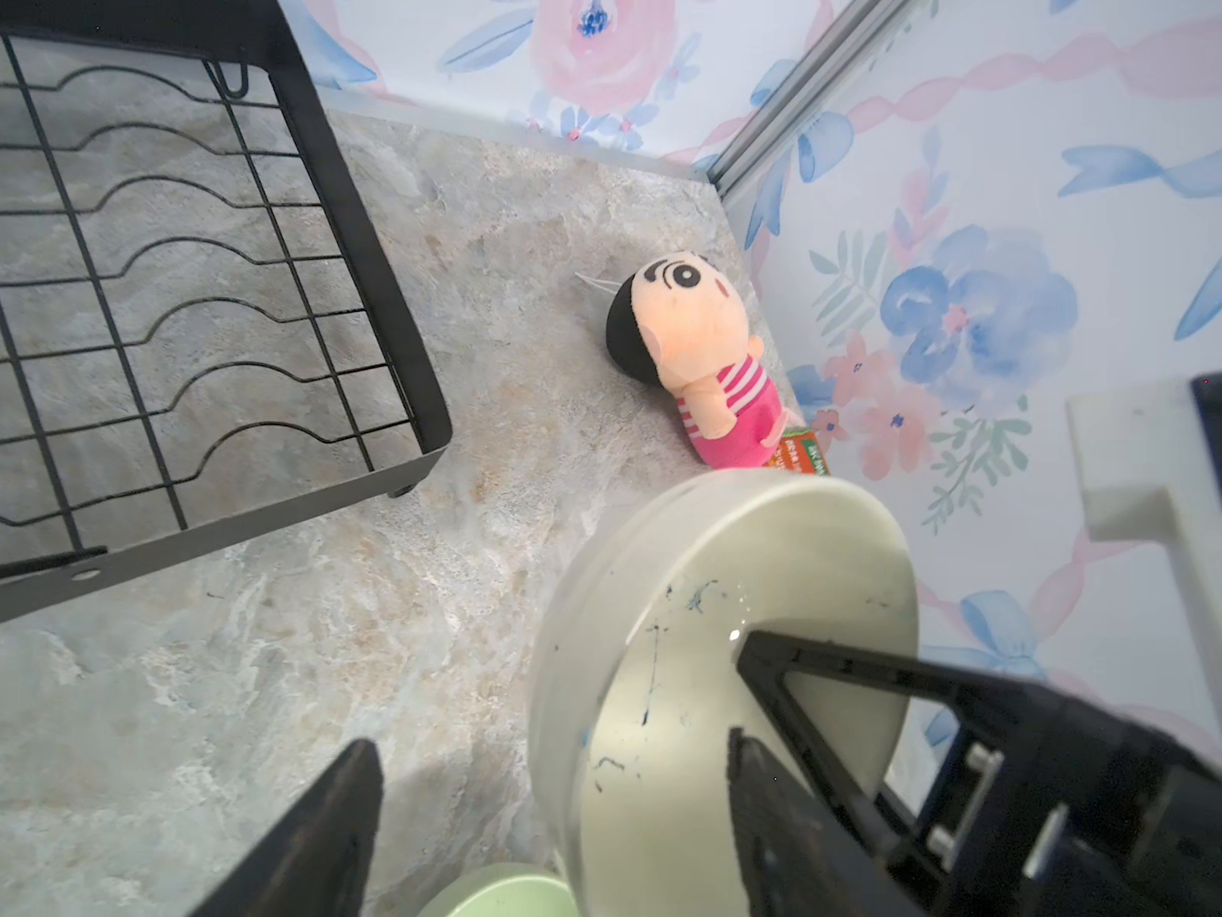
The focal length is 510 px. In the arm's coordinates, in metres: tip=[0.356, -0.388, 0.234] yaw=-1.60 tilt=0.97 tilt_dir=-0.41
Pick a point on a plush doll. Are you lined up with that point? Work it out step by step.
Plush doll: at (678, 338)
Spot straight below the gripper: (364, 721)
Error right in the picture ≈ 0.171 m
Error up in the picture ≈ 0.233 m
Picture right, in the arm's axes = (cos(yaw), sin(yaw)) = (cos(-1.60), sin(-1.60)) = (-0.029, -1.000)
Picture up, in the arm's axes = (-sin(yaw), cos(yaw)) = (1.000, -0.029)
Move = error right × picture right + error up × picture up = 0.171 × (-0.029, -1.000) + 0.233 × (1.000, -0.029) = (0.228, -0.178) m
New position = tip + move = (0.356, -0.388) + (0.228, -0.178) = (0.584, -0.566) m
Distance to move = √(0.228² + (-0.178)²) = 0.289 m
Lined up (within 0.02 m)? 0.289 ≥ 0.02, so no
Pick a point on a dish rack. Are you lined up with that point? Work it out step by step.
Dish rack: at (134, 367)
Spot straight below the gripper: (364, 721)
Error right in the picture ≈ -0.137 m
Error up in the picture ≈ 0.158 m
Picture right, in the arm's axes = (cos(yaw), sin(yaw)) = (cos(-1.60), sin(-1.60)) = (-0.029, -1.000)
Picture up, in the arm's axes = (-sin(yaw), cos(yaw)) = (1.000, -0.029)
Move = error right × picture right + error up × picture up = -0.137 × (-0.029, -1.000) + 0.158 × (1.000, -0.029) = (0.162, 0.132) m
New position = tip + move = (0.356, -0.388) + (0.162, 0.132) = (0.518, -0.256) m
Distance to move = √(0.162² + 0.132²) = 0.209 m
Lined up (within 0.02 m)? 0.209 ≥ 0.02, so no
